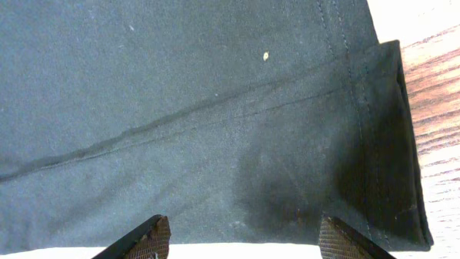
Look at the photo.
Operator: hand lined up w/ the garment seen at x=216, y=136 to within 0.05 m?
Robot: Yes.
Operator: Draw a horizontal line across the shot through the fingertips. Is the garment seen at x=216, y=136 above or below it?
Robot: Above.
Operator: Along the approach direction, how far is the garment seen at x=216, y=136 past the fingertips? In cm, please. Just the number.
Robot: 6.5
